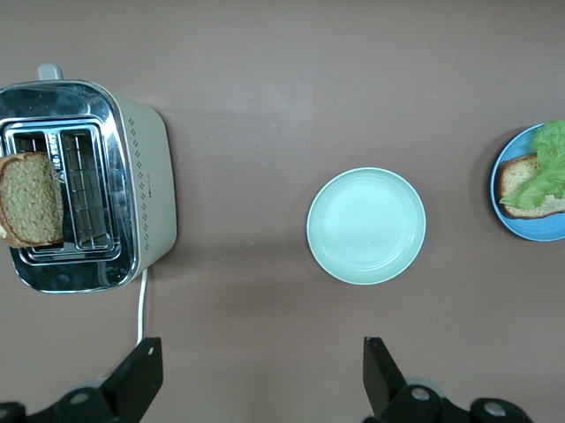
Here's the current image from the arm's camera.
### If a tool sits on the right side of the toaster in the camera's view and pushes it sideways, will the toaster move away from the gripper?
yes

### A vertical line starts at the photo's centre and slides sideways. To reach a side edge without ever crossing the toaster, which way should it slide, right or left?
right

